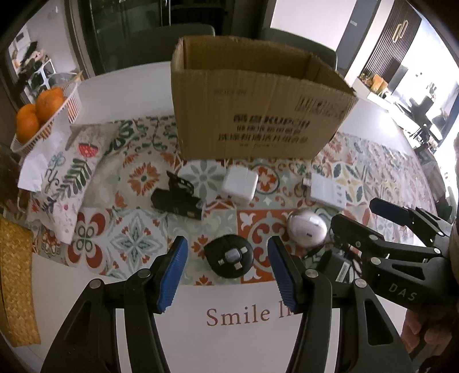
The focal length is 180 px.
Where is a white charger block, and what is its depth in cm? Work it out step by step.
Position in the image: (239, 183)
Edge pixels: (234, 201), (245, 167)
Apparent size = sqrt((245 - 234)**2 + (201 - 167)**2) = 36 px
Physical size ~ 4.9 cm
Depth = focal length * physical size / apparent size = 180 * 4.9 / 36 = 24.5 cm
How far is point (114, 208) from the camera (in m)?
0.222
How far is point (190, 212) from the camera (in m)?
0.213
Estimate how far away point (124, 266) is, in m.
0.192
